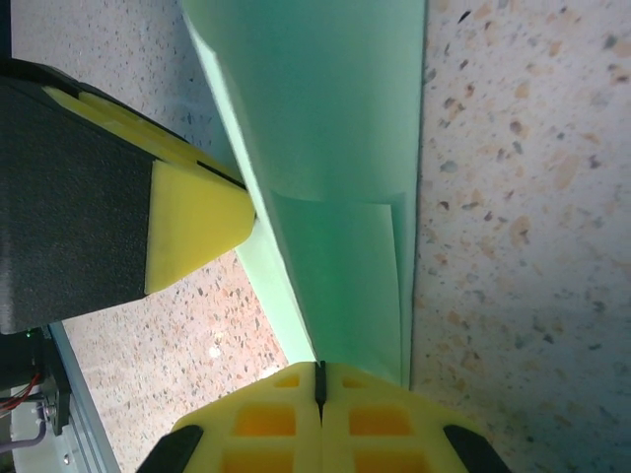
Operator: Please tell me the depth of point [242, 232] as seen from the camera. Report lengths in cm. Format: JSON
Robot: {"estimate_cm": 11.9}
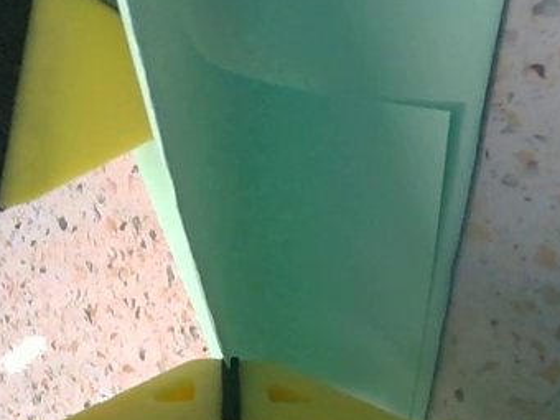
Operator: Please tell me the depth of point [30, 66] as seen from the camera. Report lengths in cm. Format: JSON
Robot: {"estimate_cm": 8.5}
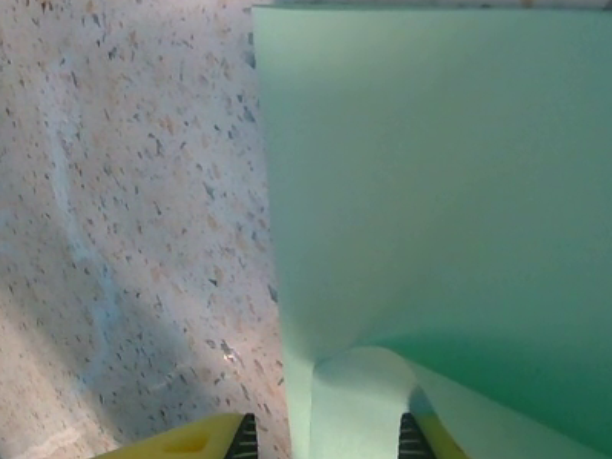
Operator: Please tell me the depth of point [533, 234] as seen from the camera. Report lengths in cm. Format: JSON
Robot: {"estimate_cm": 6.7}
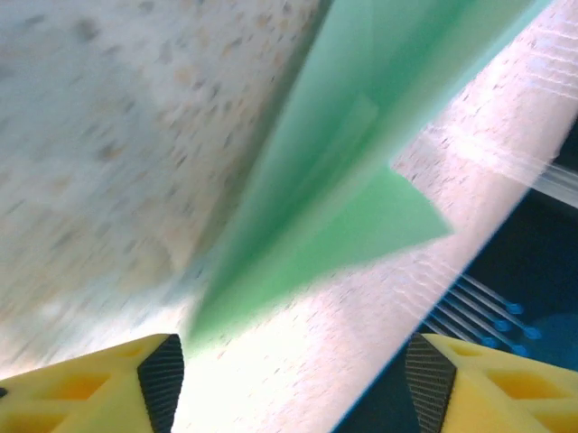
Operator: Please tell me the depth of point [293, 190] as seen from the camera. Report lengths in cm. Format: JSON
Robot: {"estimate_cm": 13.3}
